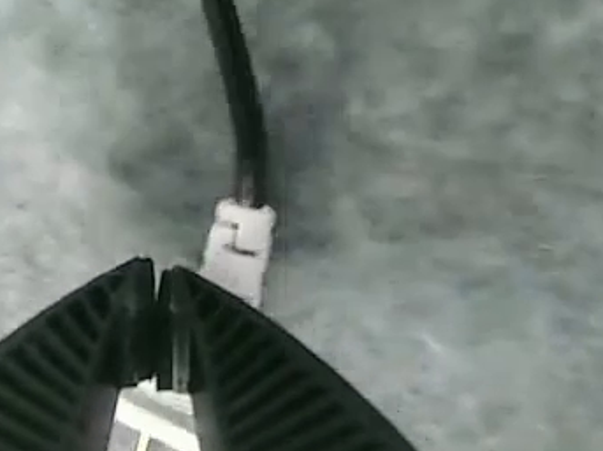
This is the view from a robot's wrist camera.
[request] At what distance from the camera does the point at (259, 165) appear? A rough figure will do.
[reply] 12 centimetres.
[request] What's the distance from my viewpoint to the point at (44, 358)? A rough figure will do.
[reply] 10 centimetres.
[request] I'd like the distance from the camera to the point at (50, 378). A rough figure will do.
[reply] 10 centimetres.
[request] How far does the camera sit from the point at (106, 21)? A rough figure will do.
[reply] 12 centimetres.
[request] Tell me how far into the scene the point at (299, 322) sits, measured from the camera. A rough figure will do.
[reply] 13 centimetres.
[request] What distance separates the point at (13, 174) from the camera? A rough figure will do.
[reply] 13 centimetres.
